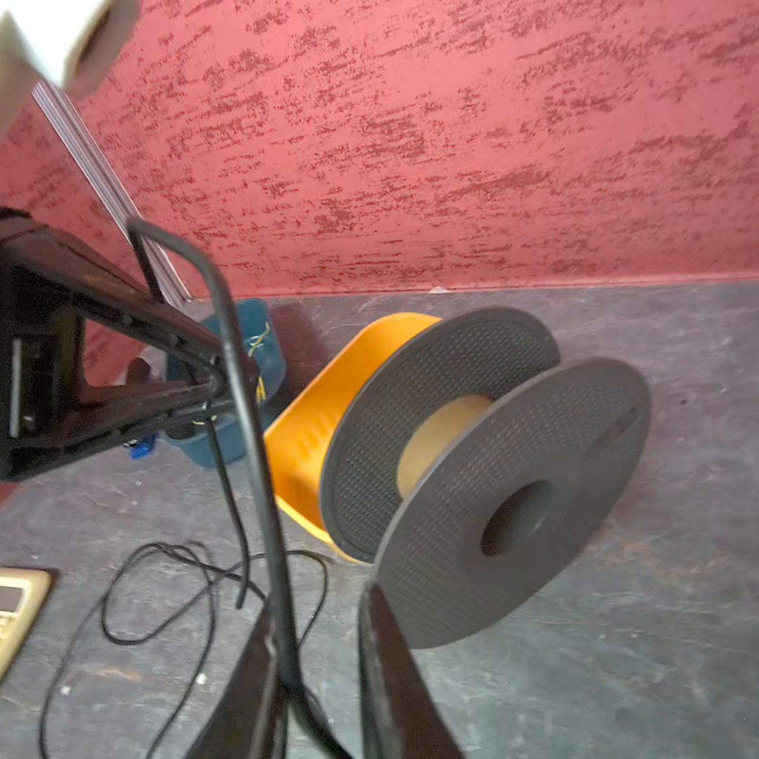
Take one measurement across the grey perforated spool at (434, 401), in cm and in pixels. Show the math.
Physical size ≈ 17.4 cm
Edge pixels: (323, 520), (519, 311)
Size in the image = sqrt((519 - 323)^2 + (520 - 311)^2) = 287 px
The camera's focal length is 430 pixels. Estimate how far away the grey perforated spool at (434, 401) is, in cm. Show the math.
Distance = focal length * physical size / size in the image = 430 * 17.4 / 287 = 26.1 cm
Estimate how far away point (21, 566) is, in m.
0.52
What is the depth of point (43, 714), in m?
0.38
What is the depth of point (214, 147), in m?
0.64
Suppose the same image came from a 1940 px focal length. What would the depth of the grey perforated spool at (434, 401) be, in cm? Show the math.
Distance = focal length * physical size / size in the image = 1940 * 17.4 / 287 = 117.6 cm
